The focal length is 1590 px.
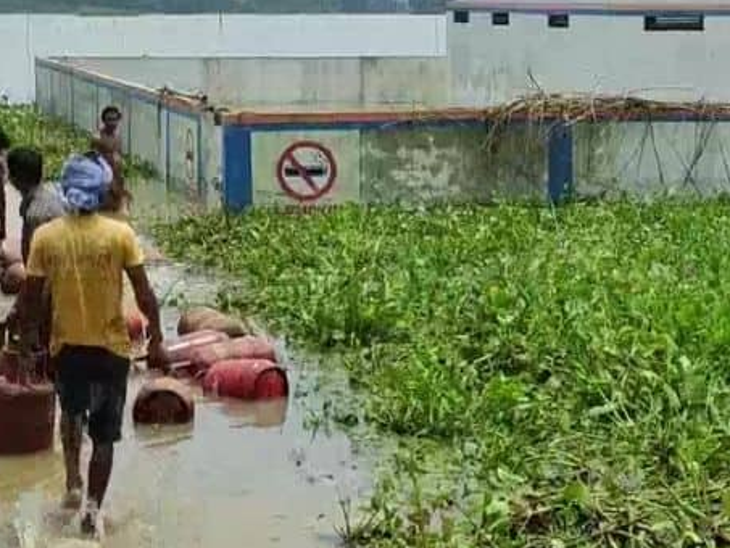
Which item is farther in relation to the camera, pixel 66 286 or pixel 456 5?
pixel 456 5

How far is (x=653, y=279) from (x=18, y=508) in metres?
5.12

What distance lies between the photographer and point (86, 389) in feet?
22.2

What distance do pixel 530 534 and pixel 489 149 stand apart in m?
10.3

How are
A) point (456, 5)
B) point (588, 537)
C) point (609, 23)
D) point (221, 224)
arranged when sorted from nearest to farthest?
point (588, 537) → point (221, 224) → point (609, 23) → point (456, 5)

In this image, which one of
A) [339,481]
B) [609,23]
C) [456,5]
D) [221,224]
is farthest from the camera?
[456,5]

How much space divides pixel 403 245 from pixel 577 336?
3.83m

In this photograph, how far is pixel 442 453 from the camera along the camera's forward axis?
25.6ft

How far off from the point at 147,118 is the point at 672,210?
326 inches

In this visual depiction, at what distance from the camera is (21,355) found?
7.27 m

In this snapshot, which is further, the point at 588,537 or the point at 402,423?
the point at 402,423

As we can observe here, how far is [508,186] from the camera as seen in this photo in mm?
16643

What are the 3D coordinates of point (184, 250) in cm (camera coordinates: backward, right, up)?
(-1418, -162, 21)

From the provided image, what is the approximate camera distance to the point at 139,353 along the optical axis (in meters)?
9.96

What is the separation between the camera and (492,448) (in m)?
7.48

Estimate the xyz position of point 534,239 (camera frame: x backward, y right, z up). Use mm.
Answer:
(-13137, 1397, 288)

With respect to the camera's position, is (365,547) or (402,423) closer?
(365,547)

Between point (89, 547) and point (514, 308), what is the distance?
4072 millimetres

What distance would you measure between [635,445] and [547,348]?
173 centimetres

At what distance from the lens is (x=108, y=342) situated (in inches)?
263

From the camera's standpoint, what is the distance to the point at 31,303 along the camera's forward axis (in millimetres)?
6767

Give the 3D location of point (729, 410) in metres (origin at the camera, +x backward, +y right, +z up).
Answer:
(-7.81, 1.77, -0.66)

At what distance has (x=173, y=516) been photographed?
704 cm
